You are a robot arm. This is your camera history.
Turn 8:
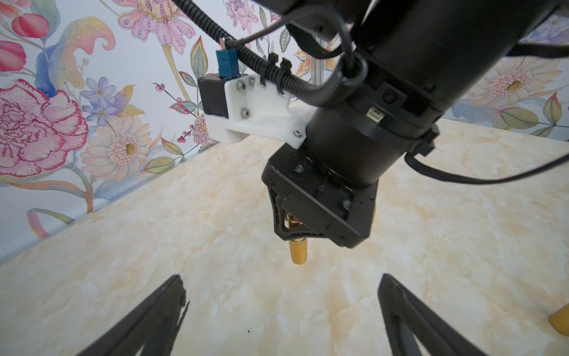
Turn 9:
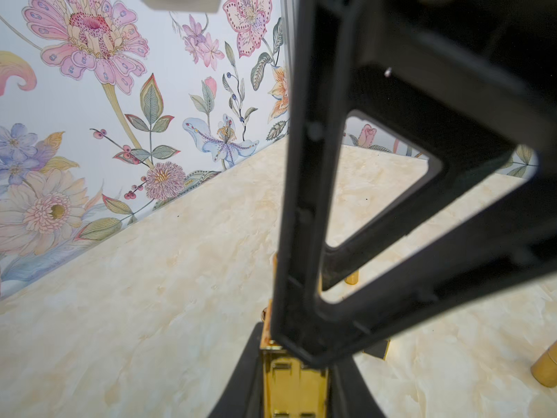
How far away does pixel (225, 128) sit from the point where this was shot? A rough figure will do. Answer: 63 cm
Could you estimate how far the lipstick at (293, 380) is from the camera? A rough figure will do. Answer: 8 cm
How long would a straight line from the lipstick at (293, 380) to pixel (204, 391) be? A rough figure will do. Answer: 22 cm
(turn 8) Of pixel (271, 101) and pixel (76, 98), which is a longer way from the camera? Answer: Pixel (76, 98)
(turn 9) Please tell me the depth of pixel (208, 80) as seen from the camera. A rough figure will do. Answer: 55 cm
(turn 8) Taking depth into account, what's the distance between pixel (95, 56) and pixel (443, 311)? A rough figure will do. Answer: 61 cm
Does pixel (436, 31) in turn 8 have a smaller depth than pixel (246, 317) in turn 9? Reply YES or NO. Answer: YES
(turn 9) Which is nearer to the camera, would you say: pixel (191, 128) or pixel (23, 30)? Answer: Pixel (23, 30)
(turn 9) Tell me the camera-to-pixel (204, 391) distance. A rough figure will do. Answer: 24 cm
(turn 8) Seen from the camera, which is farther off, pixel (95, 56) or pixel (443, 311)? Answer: Pixel (95, 56)
